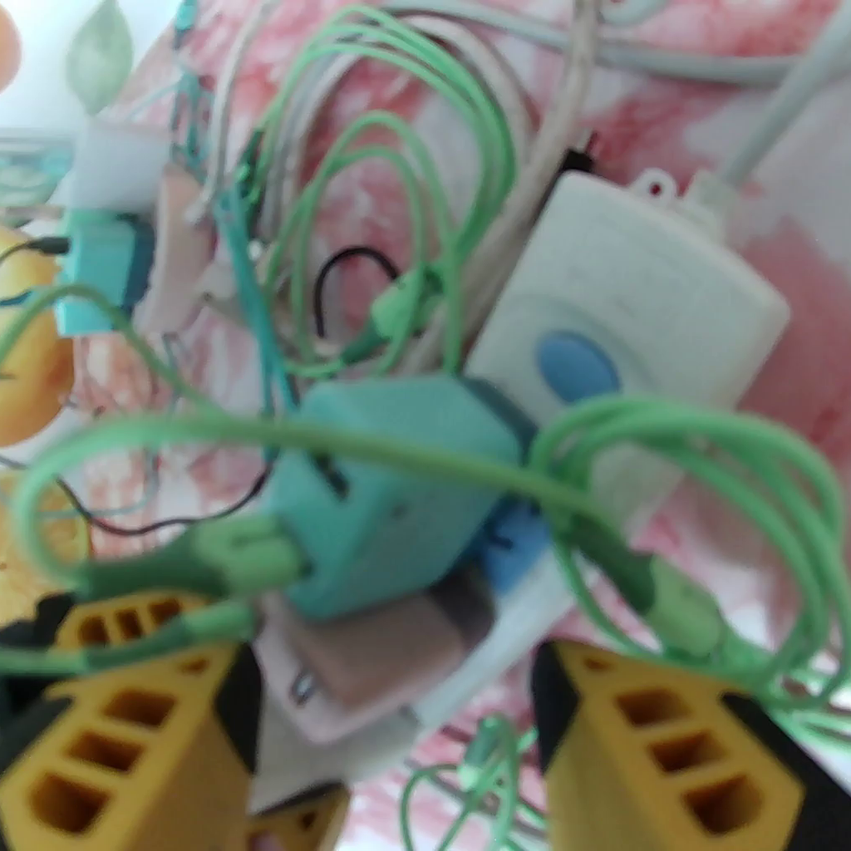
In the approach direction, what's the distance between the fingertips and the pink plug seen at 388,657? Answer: about 1.1cm
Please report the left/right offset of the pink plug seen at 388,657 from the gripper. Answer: left by 0.4cm
